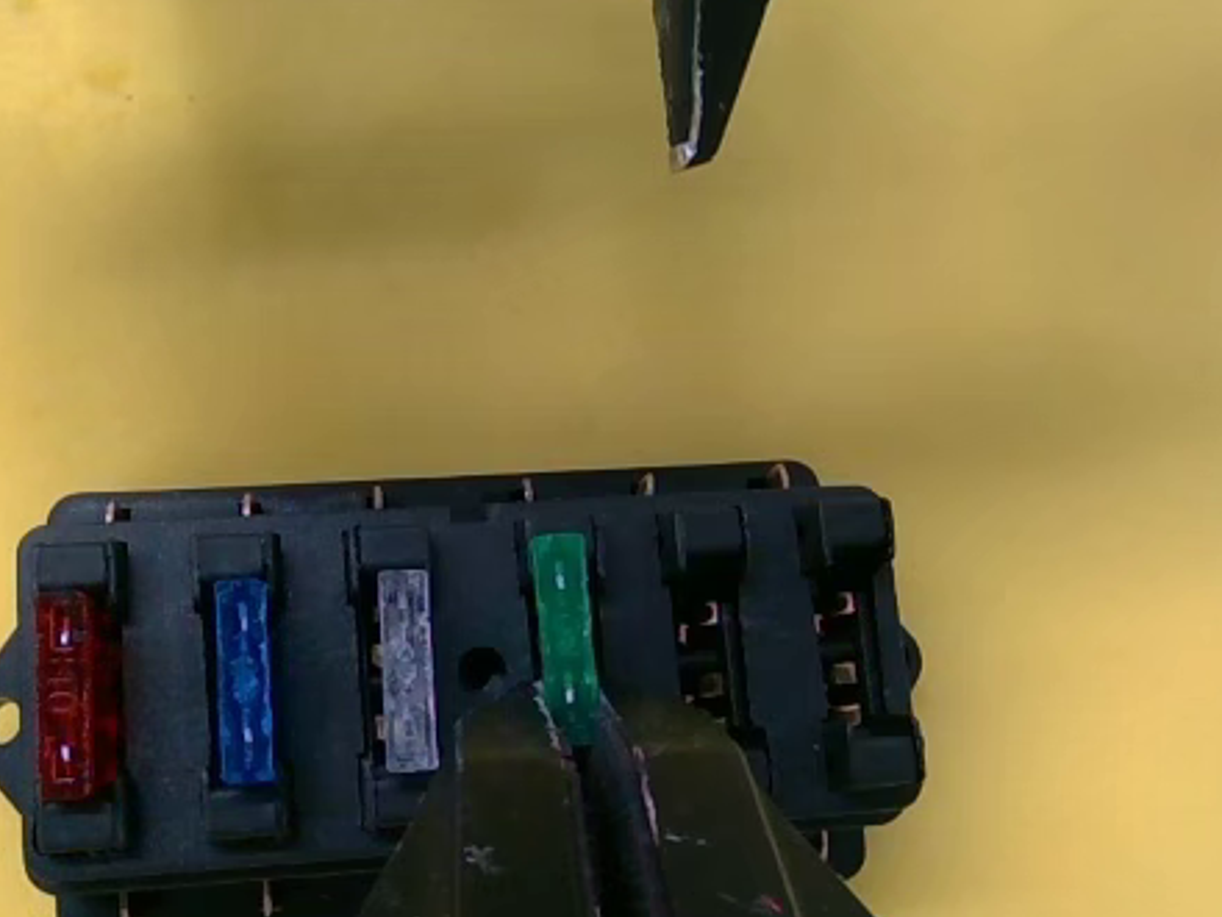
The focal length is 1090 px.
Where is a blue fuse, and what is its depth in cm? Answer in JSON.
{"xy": [243, 682], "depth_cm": 10.2}
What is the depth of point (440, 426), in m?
0.138
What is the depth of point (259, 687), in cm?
10.2
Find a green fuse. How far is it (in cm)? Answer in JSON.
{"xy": [556, 640], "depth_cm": 10.4}
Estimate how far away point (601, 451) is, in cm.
14.0
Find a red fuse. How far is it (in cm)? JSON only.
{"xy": [76, 693], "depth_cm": 10.0}
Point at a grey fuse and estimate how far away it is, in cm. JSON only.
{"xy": [409, 668], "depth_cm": 10.5}
